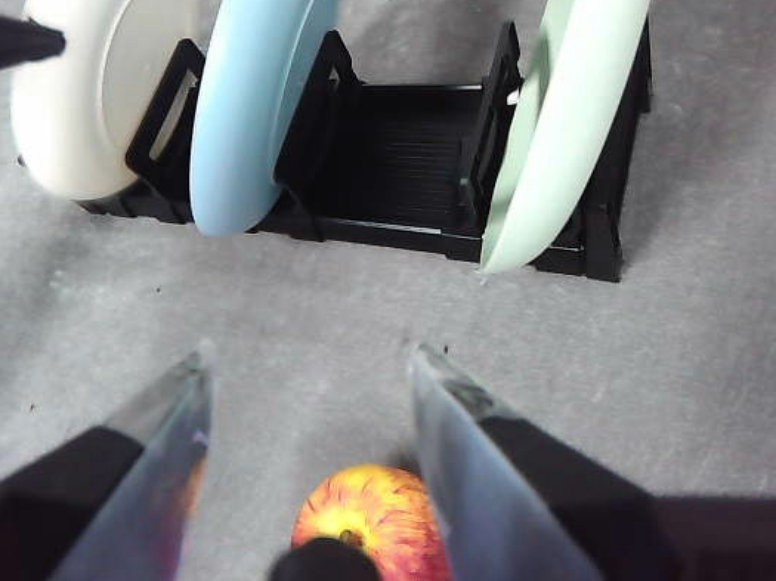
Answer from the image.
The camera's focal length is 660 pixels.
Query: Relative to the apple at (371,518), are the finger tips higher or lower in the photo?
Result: Higher
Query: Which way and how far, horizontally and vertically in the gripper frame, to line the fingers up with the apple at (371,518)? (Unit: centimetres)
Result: Right 2.4 centimetres and down 13.9 centimetres
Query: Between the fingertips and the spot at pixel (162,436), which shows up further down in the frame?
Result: The spot at pixel (162,436)
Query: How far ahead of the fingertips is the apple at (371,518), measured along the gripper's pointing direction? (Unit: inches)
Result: ~4.0 inches
